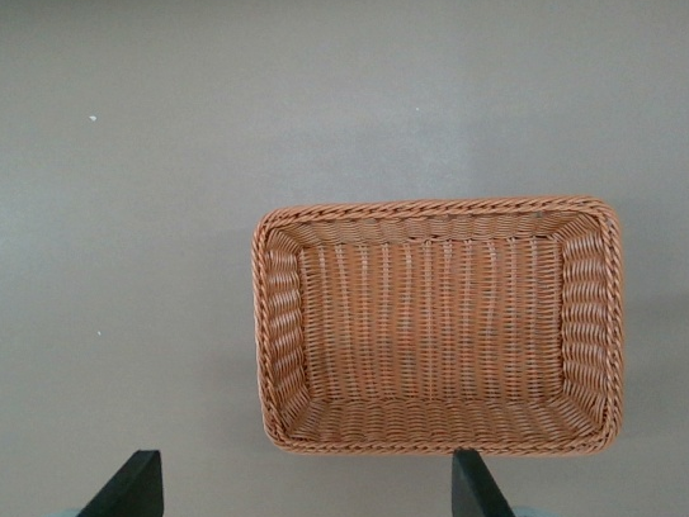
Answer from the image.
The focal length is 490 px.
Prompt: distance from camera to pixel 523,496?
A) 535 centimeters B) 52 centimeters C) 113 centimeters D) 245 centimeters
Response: B

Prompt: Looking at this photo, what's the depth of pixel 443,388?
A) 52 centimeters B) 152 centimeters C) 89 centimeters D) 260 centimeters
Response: A

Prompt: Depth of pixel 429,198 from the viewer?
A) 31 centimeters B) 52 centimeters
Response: B

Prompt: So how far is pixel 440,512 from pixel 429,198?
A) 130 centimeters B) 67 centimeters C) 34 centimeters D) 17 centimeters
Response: C

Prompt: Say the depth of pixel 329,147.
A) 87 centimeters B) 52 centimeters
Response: B

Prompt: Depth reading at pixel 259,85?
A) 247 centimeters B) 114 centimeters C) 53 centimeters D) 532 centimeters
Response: C

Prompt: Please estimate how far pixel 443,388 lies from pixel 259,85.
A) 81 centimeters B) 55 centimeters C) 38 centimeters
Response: C

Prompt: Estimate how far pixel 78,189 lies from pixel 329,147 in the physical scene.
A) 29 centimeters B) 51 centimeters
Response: A

